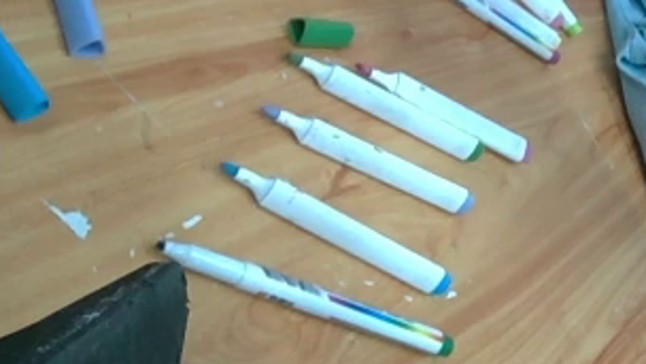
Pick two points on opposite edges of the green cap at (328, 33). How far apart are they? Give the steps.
Real size: about 2.9 cm
Edges: (289, 30), (353, 36)
Apparent size = sqrt((353 - 289)^2 + (36 - 30)^2) = 64 px
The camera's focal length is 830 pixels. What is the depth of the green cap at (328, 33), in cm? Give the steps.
Depth = focal length * real size / apparent size = 830 * 2.9 / 64 = 37.6 cm
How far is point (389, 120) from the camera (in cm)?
38.6
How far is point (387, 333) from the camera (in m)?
0.33
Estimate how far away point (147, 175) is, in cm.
29.0
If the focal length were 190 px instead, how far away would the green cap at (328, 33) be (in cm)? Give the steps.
Depth = focal length * real size / apparent size = 190 * 2.9 / 64 = 8.6 cm
